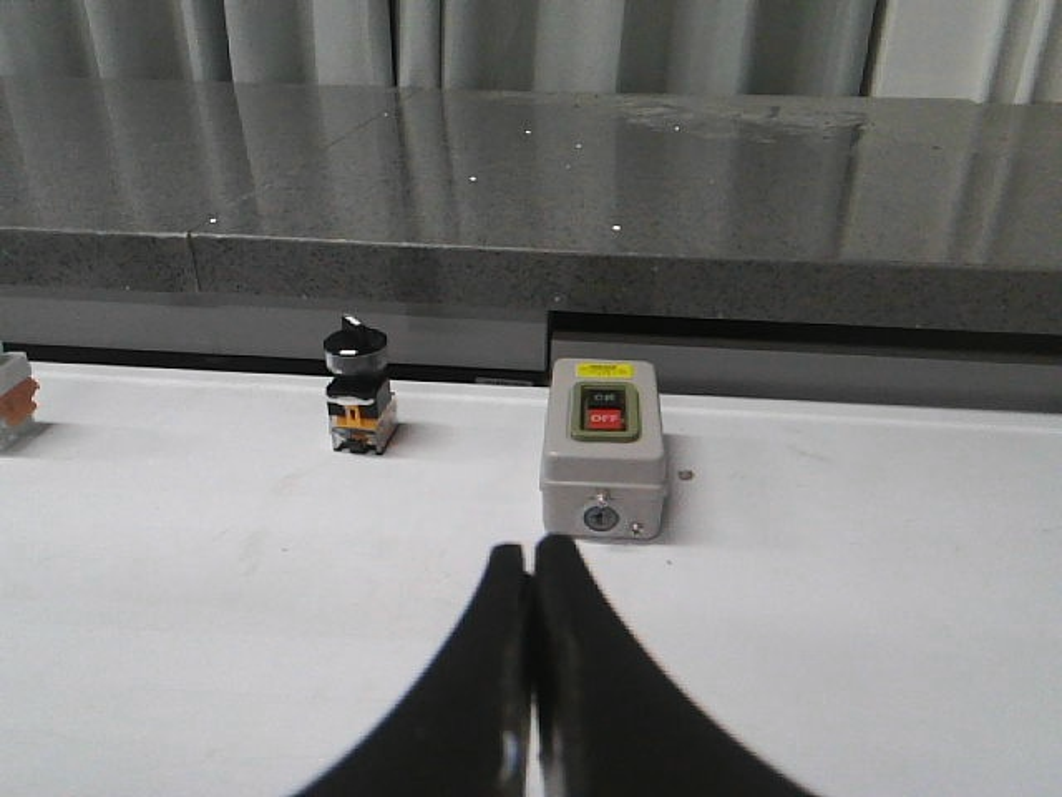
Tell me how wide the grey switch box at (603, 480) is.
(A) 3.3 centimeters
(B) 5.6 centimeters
(B)

